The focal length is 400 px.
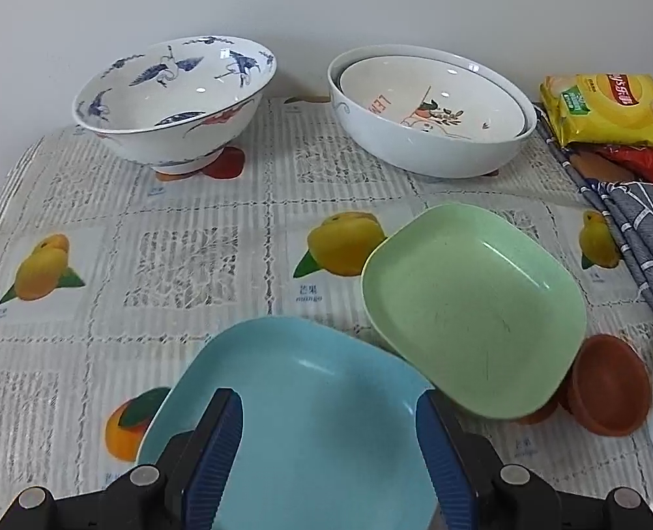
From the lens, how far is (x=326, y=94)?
0.44 metres

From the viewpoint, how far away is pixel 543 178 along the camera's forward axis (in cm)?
36.8

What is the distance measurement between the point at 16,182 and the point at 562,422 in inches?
21.38

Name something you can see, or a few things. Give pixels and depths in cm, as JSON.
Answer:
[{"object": "square blue plastic plate", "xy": [310, 469], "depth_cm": 19.1}]

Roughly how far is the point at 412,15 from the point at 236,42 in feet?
0.64

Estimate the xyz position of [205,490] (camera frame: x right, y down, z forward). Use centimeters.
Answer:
(-2.7, 5.0, 7.6)

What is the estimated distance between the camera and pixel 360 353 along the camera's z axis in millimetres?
210

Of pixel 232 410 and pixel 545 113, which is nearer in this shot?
pixel 232 410

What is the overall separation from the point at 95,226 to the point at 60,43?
245 mm

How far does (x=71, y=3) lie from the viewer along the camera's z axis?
0.29m

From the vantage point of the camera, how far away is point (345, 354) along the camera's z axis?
0.21m

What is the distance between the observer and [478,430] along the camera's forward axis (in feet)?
0.70

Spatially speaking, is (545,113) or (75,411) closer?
(75,411)

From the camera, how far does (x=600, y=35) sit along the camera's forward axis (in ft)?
1.26

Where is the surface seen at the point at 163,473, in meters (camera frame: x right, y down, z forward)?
(-0.035, 0.044, 0.073)

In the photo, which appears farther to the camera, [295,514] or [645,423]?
[645,423]

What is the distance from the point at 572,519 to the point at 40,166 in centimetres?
49.2

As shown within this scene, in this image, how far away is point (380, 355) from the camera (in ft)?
0.68
